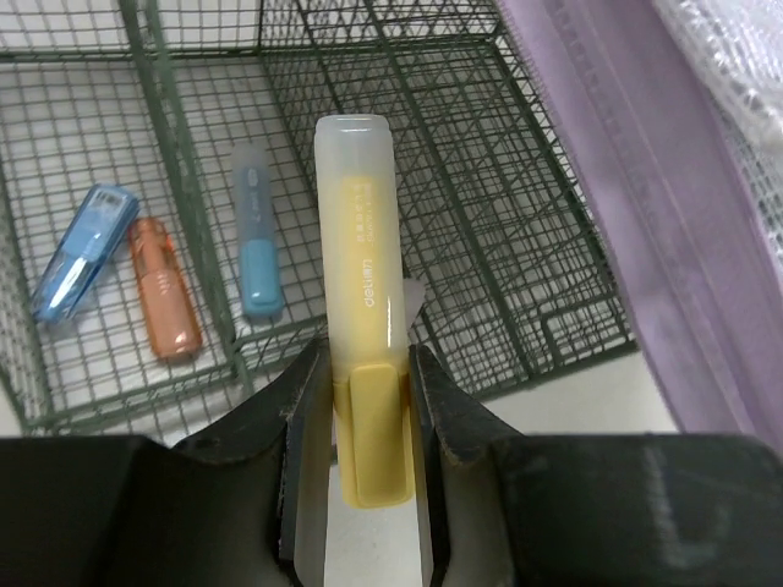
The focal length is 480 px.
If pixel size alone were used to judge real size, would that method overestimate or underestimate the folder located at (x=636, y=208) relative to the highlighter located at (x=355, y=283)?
overestimate
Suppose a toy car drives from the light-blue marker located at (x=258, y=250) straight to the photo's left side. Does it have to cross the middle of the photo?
no
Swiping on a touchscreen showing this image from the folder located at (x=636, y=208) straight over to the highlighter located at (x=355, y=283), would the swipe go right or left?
left
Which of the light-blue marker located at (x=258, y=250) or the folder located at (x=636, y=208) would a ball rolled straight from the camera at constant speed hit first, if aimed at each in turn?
the folder
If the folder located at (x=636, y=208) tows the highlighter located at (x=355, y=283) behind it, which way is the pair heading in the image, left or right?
right
